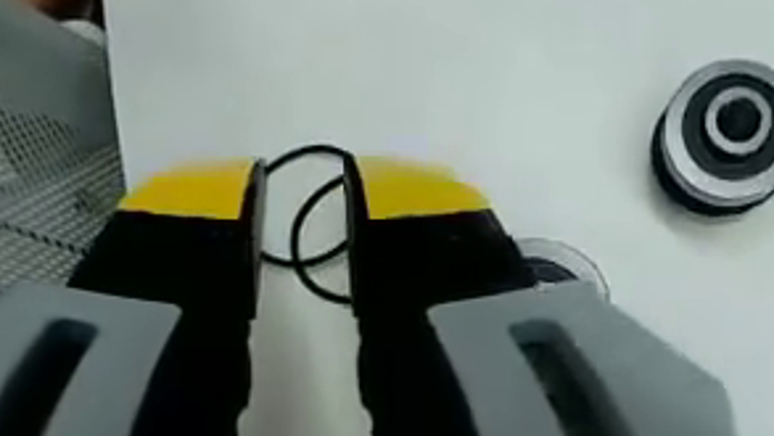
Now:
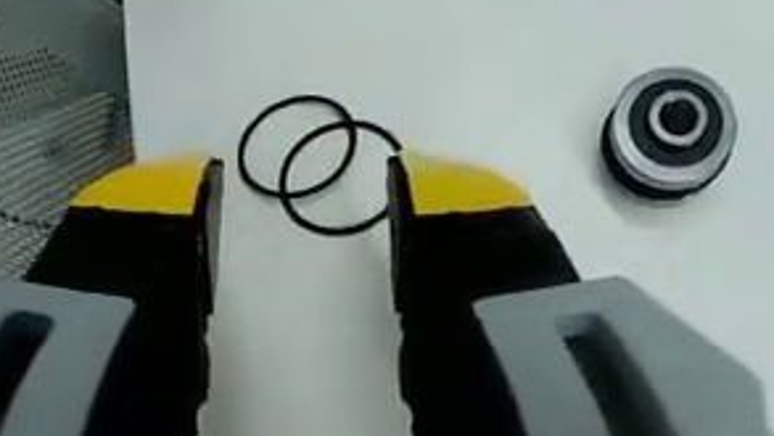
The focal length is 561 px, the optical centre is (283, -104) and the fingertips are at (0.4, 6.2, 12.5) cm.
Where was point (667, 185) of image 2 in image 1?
[729, 200]
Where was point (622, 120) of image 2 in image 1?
[674, 128]
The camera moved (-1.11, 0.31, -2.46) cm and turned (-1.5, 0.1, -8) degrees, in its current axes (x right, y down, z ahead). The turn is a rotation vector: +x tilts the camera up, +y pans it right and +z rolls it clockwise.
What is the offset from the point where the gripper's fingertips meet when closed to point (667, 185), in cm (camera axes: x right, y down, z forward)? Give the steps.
In image 1: (729, 200)
Lens distortion: too large to triangulate
Depth by eye: about 11.3 cm
Right of the camera: about 10.7 cm
Down from the camera: about 8.0 cm
From the fingertips = (right, down, depth) - fingertips = (10.7, 8.0, 11.3) - (0.4, 6.2, 12.5) = (10.3, 1.8, -1.2) cm
If I closed now, would that point be between the fingertips? no
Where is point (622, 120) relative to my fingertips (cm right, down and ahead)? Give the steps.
In image 1: (674, 128)
Lens distortion: too large to triangulate
Depth by eye: about 13.3 cm
Right of the camera: about 9.9 cm
Down from the camera: about 6.6 cm
From the fingertips = (right, down, depth) - fingertips = (9.9, 6.6, 13.3) - (0.4, 6.2, 12.5) = (9.5, 0.4, 0.8) cm
If I closed now, would that point be between the fingertips? no
